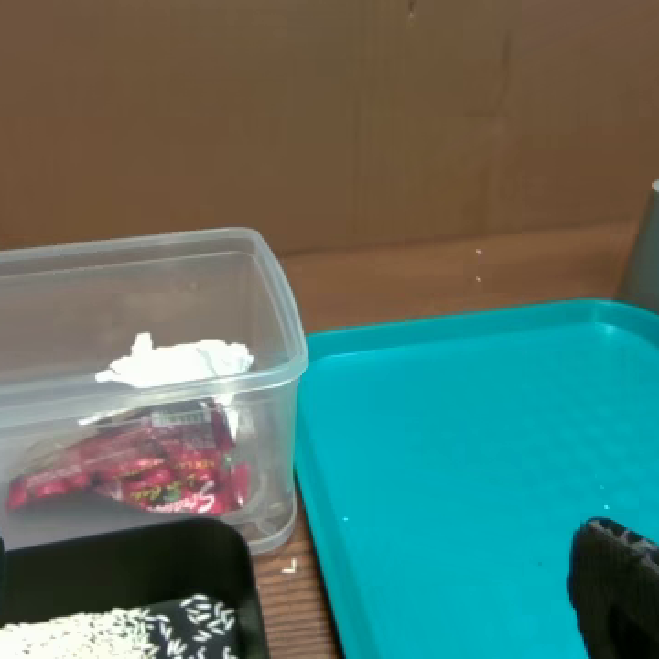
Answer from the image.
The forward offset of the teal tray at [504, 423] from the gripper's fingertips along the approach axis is 0.242 metres.
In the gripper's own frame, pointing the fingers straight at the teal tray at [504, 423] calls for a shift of 0.136 metres right and 0.146 metres down.
